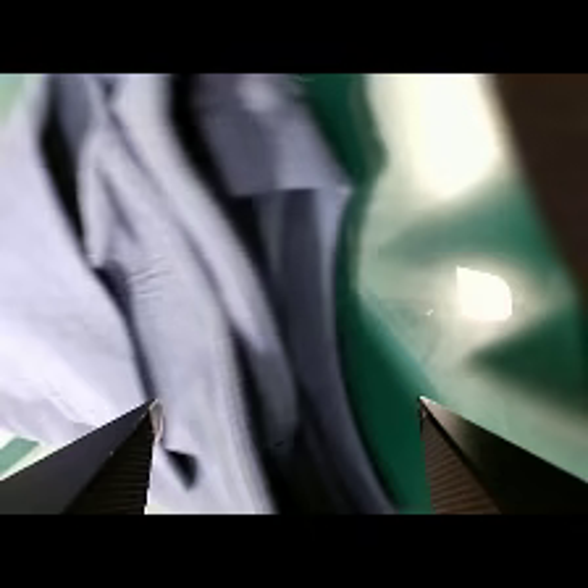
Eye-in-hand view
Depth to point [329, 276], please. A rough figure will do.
around 193 mm
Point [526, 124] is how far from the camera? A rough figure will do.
around 138 mm
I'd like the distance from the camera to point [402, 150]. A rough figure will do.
around 159 mm
